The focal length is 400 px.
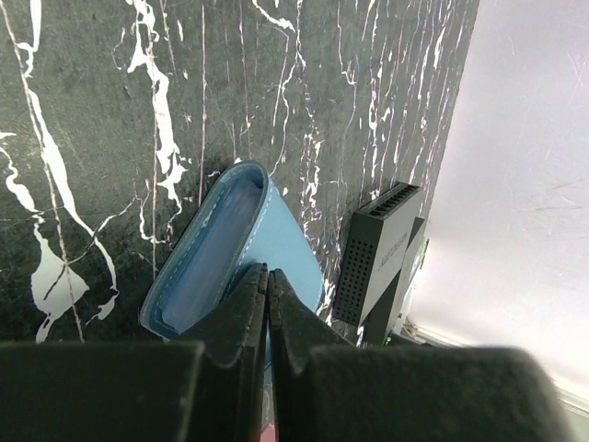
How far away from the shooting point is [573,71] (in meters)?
0.598

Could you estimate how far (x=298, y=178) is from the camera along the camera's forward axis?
21.2cm

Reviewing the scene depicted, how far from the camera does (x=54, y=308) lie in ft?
0.328

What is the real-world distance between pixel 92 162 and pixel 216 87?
0.171 ft

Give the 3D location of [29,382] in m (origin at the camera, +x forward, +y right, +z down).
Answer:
(0.030, -0.021, 0.013)

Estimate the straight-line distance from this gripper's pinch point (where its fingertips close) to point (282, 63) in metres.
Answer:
0.086

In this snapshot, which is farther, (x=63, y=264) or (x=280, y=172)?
(x=280, y=172)

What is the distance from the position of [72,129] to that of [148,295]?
6.1 cm

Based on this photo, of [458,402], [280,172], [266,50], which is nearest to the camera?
[458,402]

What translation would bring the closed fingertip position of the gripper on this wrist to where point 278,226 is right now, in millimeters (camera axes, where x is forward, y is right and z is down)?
(5, 5, -17)

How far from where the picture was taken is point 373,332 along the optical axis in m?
0.551

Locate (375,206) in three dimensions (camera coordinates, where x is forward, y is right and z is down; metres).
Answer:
(0.348, 0.070, -0.012)

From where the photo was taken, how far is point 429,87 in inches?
17.64

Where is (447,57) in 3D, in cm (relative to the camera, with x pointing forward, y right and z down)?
(49.2, 18.5, -19.8)

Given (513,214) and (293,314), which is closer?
(293,314)

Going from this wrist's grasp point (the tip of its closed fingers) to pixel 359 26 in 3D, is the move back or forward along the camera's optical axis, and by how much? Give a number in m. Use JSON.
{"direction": "forward", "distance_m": 0.076}

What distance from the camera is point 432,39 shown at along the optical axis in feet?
1.283

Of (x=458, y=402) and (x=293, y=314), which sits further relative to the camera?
(x=293, y=314)

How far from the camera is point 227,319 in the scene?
9.0cm

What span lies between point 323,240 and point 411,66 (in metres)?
0.186

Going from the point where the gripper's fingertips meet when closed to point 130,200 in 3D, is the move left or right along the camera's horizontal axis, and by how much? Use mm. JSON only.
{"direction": "left", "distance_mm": 37}

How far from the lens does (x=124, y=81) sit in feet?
0.328

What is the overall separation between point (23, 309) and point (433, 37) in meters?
0.414

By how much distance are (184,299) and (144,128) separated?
0.190 ft

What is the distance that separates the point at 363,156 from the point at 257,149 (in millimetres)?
156

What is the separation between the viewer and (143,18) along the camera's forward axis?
9.9 cm

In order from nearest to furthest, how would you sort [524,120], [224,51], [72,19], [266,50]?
[72,19] → [224,51] → [266,50] → [524,120]
